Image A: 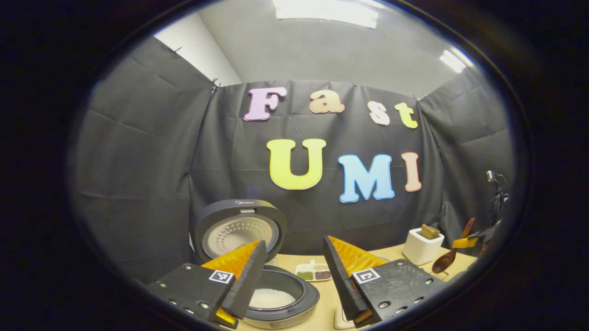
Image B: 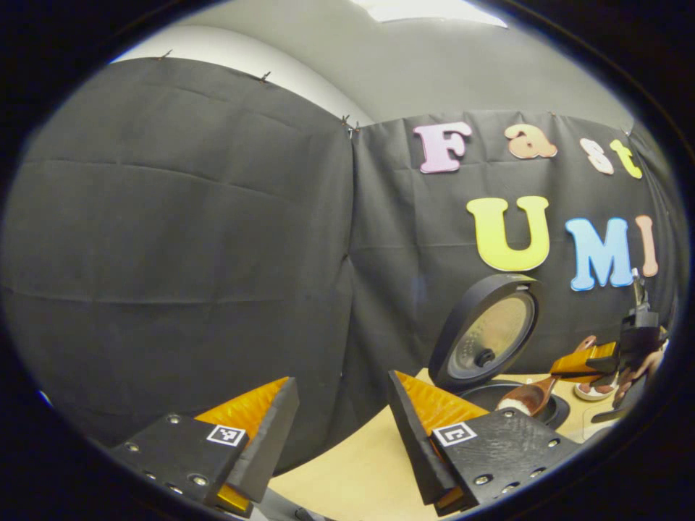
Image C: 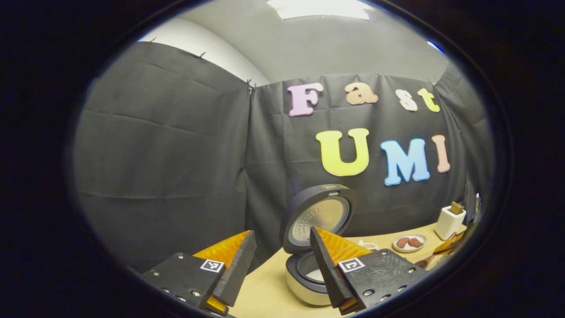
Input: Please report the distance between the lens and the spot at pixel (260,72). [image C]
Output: Approx. 2.430 m.
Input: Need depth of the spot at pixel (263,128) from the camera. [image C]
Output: Approx. 1.064 m.
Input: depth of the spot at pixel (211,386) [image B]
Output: Approx. 0.496 m.
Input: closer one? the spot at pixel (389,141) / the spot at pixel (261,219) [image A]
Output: The spot at pixel (261,219).
